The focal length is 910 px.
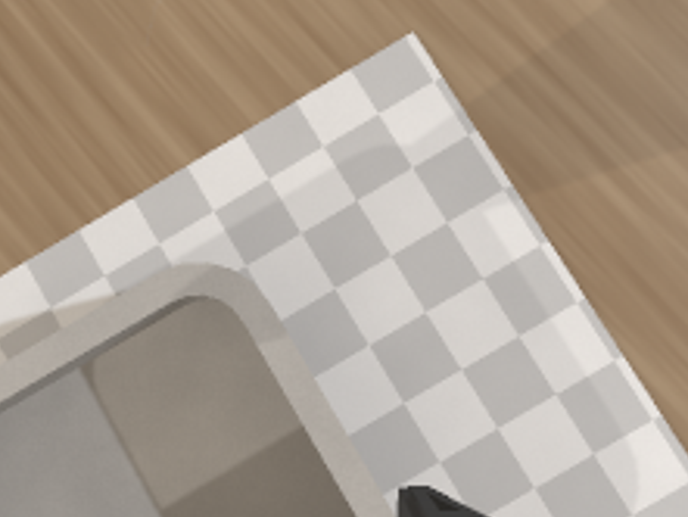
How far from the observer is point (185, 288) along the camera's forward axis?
193mm

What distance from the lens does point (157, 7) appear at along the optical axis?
0.23 meters

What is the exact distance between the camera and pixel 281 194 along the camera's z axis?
0.744 ft

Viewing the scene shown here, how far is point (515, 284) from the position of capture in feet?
0.75

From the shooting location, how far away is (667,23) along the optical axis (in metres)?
0.24

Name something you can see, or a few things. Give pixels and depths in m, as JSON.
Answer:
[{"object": "tray", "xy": [157, 474], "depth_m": 0.216}]

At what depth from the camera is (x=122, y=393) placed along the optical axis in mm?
217
